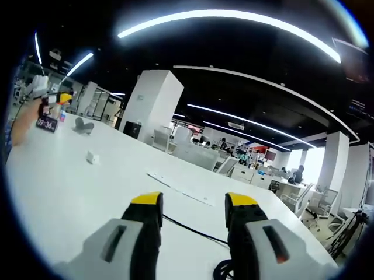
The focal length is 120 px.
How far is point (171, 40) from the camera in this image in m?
2.053

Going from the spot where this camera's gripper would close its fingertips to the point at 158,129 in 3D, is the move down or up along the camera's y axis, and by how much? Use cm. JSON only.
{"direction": "up", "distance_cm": 32.2}

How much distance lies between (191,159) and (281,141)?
17.391 feet

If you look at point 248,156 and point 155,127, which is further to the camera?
point 248,156

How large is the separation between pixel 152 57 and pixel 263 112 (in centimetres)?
400.3

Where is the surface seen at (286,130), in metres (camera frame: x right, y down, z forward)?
(3.890, -0.436, 4.075)

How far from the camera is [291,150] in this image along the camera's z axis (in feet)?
14.827

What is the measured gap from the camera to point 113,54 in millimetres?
2628

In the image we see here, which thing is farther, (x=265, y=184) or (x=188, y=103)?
(x=188, y=103)

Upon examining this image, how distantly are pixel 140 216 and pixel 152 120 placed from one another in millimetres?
3235

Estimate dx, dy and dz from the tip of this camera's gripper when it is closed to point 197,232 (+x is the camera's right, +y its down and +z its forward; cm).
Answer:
(-0.2, 15.4, 9.9)

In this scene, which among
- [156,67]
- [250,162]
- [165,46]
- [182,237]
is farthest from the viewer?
[250,162]

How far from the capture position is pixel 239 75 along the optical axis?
2.497m

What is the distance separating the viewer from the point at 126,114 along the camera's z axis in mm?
3184

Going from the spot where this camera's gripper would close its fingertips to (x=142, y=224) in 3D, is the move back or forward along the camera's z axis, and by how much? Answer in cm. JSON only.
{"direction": "back", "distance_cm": 7.1}

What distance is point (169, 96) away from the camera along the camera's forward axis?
3.414m

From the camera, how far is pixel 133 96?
3.234 m

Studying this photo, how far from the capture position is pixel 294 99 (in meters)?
2.312

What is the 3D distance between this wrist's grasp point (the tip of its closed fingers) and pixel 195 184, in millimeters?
459

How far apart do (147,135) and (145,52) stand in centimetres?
232.7

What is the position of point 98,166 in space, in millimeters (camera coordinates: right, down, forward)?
(-343, 91, 339)

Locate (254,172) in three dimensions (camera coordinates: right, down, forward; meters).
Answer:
(1.222, 0.637, 2.208)

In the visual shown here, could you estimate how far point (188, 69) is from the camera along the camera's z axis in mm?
3031

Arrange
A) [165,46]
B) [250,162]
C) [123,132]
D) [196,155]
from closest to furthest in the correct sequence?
[196,155] → [165,46] → [123,132] → [250,162]

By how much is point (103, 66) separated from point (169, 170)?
216.22 inches

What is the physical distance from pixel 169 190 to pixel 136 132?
2.793 m

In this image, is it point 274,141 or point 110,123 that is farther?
point 110,123
